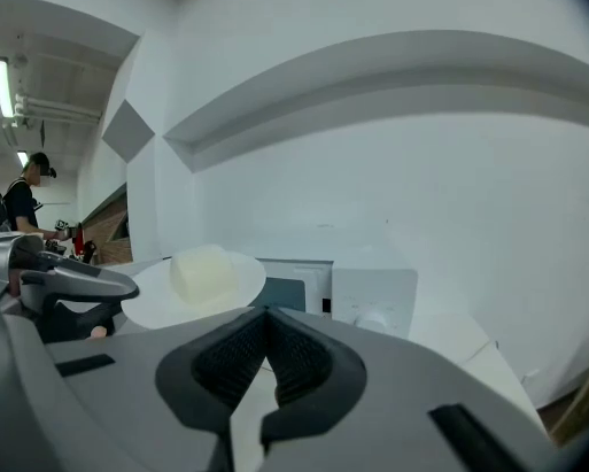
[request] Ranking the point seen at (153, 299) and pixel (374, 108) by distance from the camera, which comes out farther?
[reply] pixel (374, 108)
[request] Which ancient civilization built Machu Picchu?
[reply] Machu Picchu was built by the Inca in the 15th century.
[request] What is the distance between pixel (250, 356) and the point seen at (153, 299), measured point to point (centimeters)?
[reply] about 11.7 centimetres
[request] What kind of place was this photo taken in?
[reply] It looks like an indoor workspace with plain white walls and tube lights on the ceiling.
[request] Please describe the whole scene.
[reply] A dark two-fingered gripper sits at the bottom of the view, with a pale, rounded block on a white round surface just beyond it. Large white walls with a wide recessed arch fill most of the background. At the far left, a person wearing a cap stands near some equipment under bright ceiling lights.
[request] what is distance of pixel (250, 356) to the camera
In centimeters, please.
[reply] about 8.7 centimetres
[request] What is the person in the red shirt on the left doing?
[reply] The person's shirt is black rather than red, and they seem to be handling some equipment in front of them.
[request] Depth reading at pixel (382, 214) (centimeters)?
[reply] about 45.4 centimetres
